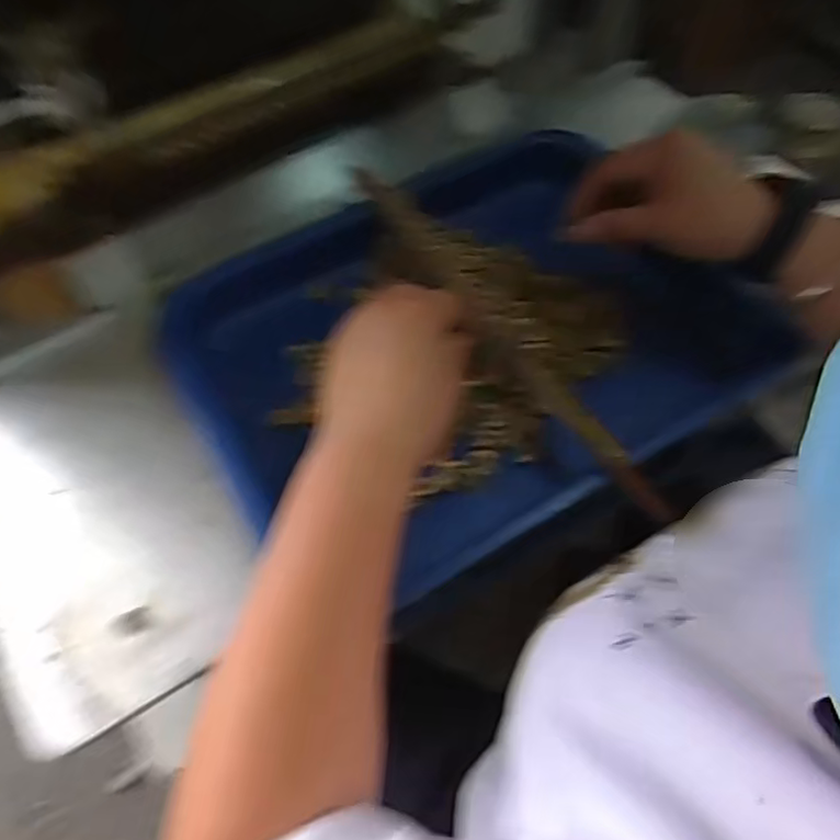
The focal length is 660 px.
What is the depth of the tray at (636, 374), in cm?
46.8
